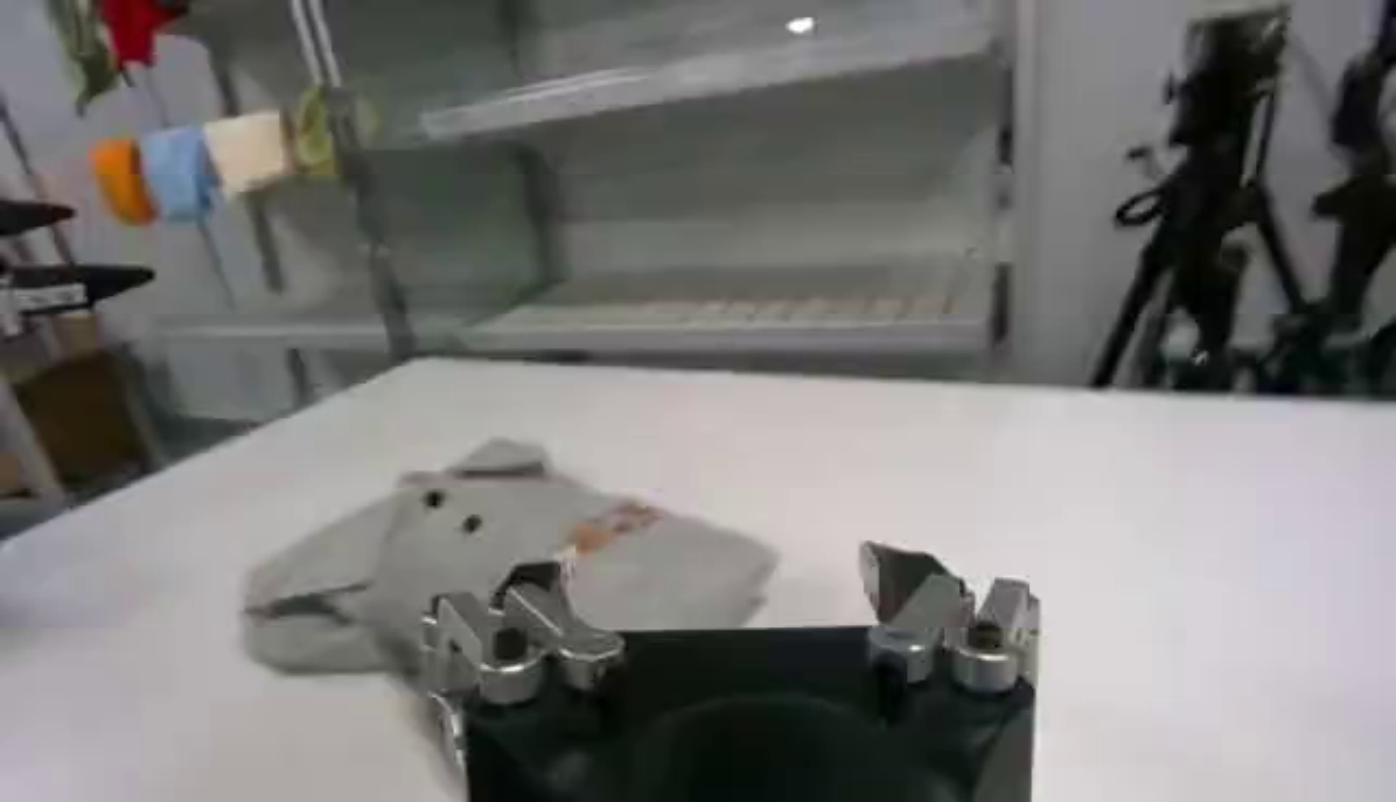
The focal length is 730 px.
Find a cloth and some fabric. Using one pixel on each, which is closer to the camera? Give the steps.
Cloth: at (666, 572), depth ~ 37.7 cm
Fabric: at (249, 151), depth ~ 137.2 cm
Comparison: 37.7 < 137.2
Closer to the camera: cloth
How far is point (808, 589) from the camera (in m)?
0.399
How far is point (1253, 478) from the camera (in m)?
0.432
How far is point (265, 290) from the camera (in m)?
2.061
